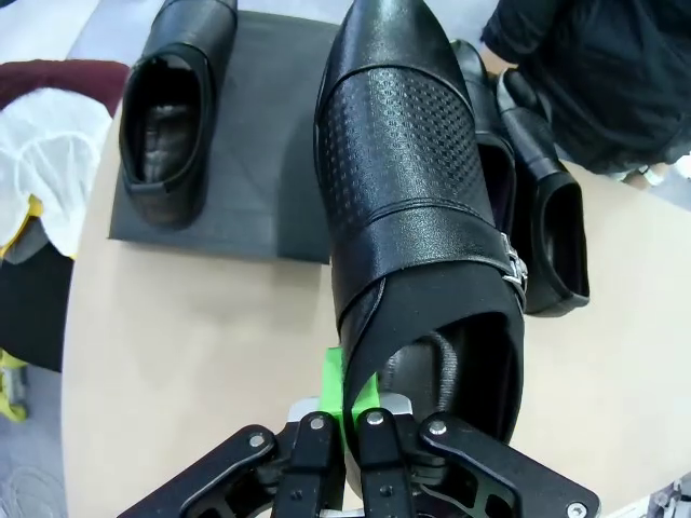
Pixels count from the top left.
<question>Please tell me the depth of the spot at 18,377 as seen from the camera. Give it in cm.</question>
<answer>Roughly 94.7 cm.</answer>
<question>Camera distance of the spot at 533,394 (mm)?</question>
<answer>Roughly 455 mm.</answer>
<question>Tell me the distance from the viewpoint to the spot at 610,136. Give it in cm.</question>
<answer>Roughly 47.8 cm.</answer>
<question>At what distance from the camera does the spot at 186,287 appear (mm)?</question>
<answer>Roughly 383 mm.</answer>
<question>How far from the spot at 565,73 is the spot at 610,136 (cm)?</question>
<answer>Roughly 11.7 cm.</answer>
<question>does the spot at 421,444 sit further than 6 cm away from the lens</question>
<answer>Yes.</answer>
